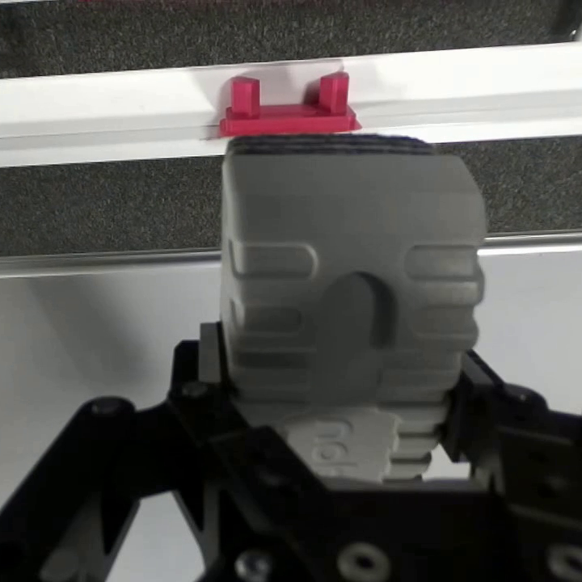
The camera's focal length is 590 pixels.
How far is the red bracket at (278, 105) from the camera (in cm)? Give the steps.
True size ≈ 13.3 cm
Edge pixels: (227, 108), (348, 102)
Size in the image = √((348 − 227)² + (108 − 102)²) = 121 px
Depth = focal length × true size ÷ size in the image = 590 × 13.3 ÷ 121 = 64.9 cm
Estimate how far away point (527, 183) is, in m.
1.739
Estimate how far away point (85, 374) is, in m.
0.461
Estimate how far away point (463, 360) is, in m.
0.142
